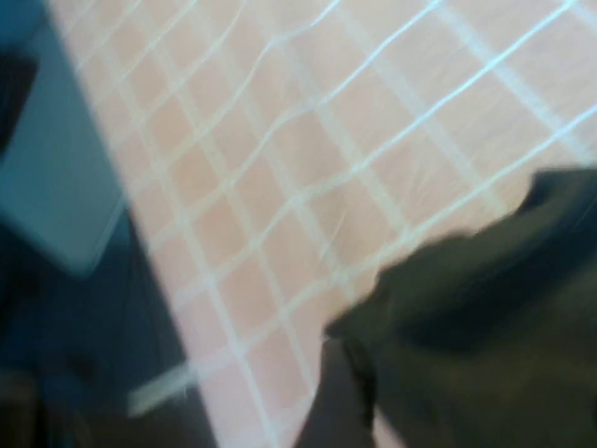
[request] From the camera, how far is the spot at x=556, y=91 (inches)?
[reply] 9.9 inches from the camera.
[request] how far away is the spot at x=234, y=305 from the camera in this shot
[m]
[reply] Around 0.314 meters.
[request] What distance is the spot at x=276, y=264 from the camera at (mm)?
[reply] Roughly 305 millimeters from the viewpoint.
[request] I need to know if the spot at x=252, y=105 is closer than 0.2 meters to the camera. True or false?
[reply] false
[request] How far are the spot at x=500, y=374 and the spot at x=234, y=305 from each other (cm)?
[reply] Close to 15.1 centimeters.
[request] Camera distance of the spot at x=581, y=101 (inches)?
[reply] It's about 9.7 inches away.
